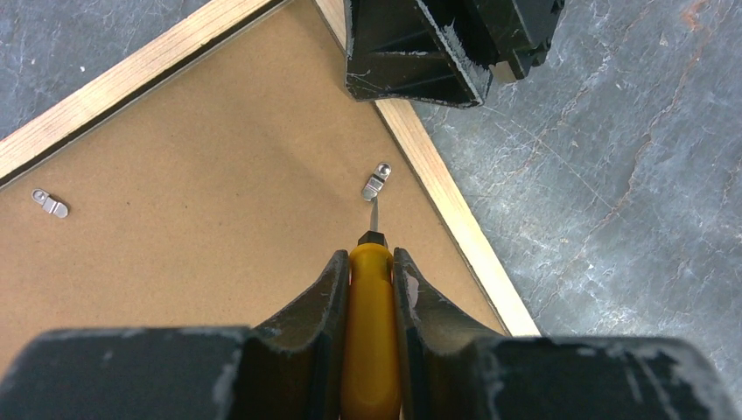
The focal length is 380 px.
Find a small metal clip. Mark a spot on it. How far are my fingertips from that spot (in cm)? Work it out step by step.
Where the fingertips would meet: pixel (371, 258), depth ≈ 14.9 cm
Small metal clip: pixel (52, 206), depth ≈ 20.7 cm
Forward = object depth - fingertip depth = 20.7 - 14.9 = 5.8 cm
Right of the fingertips ≈ -17.7 cm
Down from the fingertips ≈ -2.1 cm
Total distance = sqrt(forward^2 + right^2 + down^2) = sqrt(5.8^2 + (-17.7)^2 + (-2.1)^2) = 18.7 cm
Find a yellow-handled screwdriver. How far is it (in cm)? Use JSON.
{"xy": [369, 284], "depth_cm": 10.6}
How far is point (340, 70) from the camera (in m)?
0.199
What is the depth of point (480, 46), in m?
0.128
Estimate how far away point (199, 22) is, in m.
0.184
